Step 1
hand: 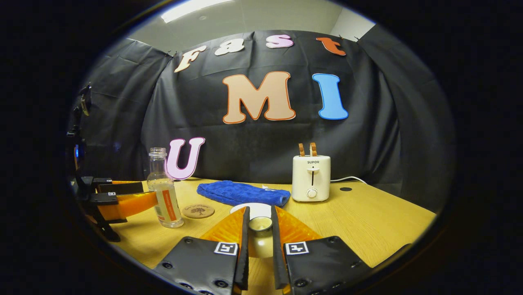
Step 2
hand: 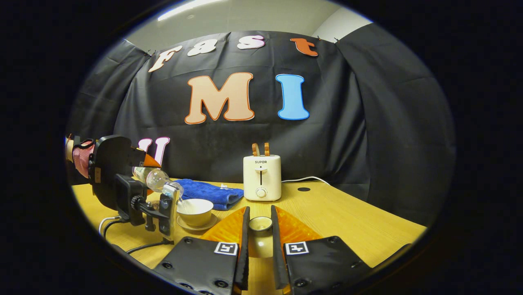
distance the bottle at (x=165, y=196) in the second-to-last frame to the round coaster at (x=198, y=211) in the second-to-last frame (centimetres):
15.1
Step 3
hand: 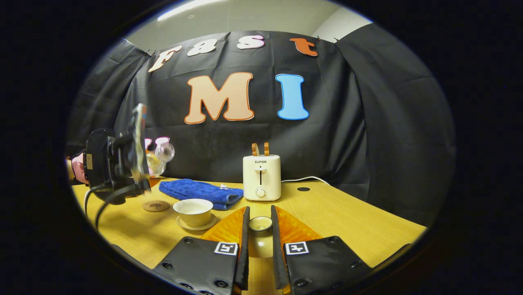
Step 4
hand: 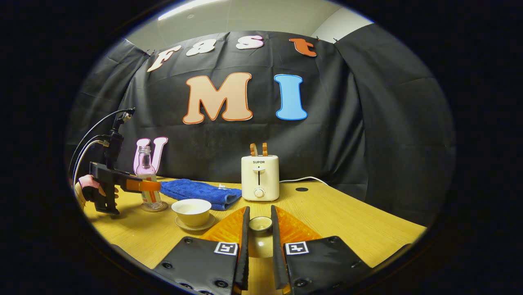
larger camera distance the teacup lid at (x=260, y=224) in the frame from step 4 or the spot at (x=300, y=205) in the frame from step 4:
spot at (x=300, y=205) in the frame from step 4
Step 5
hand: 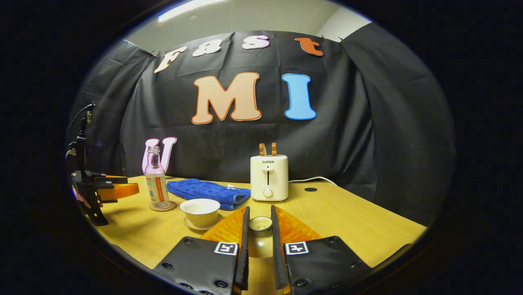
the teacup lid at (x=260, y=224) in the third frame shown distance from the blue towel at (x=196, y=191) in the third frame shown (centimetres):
41.7
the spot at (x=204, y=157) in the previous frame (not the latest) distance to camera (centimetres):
70.7
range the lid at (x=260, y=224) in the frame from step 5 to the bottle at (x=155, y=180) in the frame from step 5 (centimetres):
34.6
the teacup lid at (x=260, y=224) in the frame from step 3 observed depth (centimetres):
11.3
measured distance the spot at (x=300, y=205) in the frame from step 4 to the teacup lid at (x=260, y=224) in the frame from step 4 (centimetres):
32.2
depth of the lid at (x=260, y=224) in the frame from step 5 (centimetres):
11.2
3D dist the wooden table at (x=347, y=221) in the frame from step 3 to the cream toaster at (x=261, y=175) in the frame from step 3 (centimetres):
30.7
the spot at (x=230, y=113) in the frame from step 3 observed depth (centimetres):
67.6
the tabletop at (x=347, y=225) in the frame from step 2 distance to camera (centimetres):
20.8
